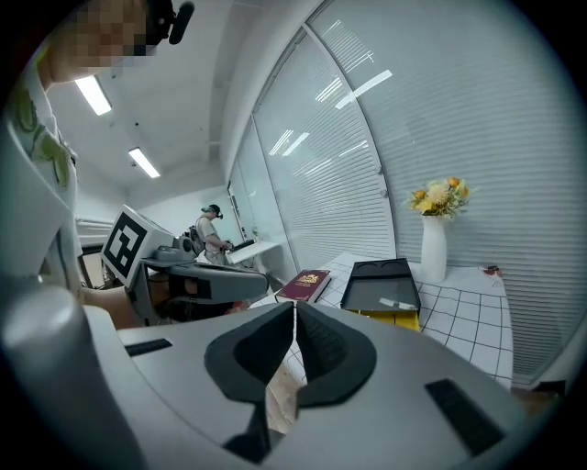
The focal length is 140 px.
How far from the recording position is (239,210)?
10.312 feet

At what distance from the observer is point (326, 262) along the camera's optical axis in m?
1.106

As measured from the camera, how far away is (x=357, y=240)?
31.30 inches

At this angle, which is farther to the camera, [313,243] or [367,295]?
[313,243]

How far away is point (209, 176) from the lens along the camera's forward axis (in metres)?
3.502

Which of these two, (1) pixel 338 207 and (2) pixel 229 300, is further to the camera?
(1) pixel 338 207

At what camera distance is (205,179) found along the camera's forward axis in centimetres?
346.1

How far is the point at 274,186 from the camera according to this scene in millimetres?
1425

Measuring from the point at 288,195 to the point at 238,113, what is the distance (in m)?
1.551

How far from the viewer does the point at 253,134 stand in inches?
56.14

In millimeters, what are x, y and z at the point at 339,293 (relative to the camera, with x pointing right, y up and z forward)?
(174, -230, 503)

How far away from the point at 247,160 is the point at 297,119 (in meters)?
1.269

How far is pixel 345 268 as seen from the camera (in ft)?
2.236

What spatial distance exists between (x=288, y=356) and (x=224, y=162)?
12.475 ft

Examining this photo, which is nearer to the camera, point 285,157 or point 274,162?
point 285,157

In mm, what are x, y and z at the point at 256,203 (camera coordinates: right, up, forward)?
(-588, 471, 2030)

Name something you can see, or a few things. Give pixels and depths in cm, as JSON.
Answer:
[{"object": "person", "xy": [213, 233], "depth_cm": 221.1}, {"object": "black box", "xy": [382, 285], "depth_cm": 37.3}]

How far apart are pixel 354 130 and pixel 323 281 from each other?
737mm
